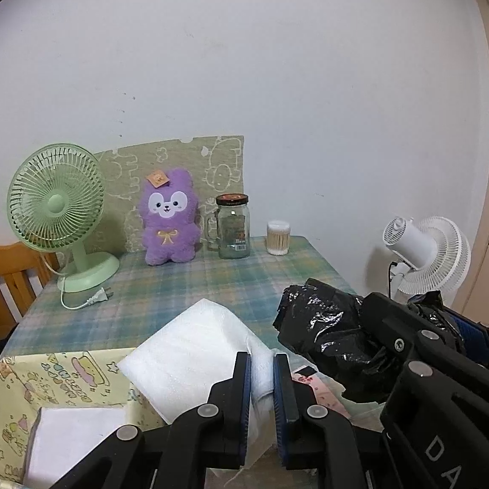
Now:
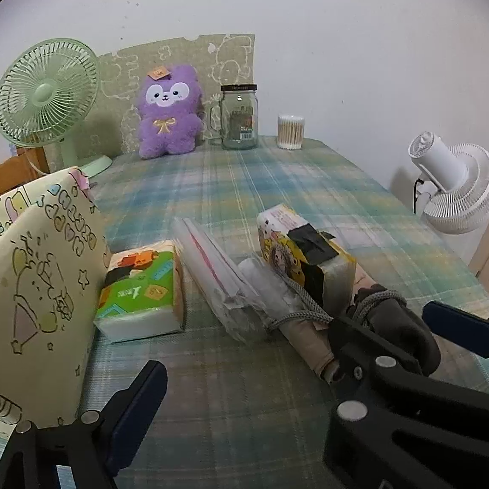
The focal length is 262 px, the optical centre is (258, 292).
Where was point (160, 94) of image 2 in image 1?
[162, 204]
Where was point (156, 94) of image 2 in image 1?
[158, 204]
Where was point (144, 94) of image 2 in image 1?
[146, 201]
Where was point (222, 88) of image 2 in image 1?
[218, 201]
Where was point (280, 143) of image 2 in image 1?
[269, 249]
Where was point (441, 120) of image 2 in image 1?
[414, 194]
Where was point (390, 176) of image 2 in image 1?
[367, 256]
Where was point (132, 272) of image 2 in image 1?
hidden
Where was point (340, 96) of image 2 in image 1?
[321, 191]
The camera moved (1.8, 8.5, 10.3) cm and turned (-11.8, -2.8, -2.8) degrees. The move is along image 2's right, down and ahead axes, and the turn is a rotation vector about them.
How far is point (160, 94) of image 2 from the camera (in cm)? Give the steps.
Match in image 1: (162, 204)
Lens distortion: too large to triangulate
Depth ≈ 38.2 cm
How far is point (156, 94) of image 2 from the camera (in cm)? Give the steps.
Match in image 1: (158, 204)
Lens distortion: too large to triangulate
Depth ≈ 38.2 cm
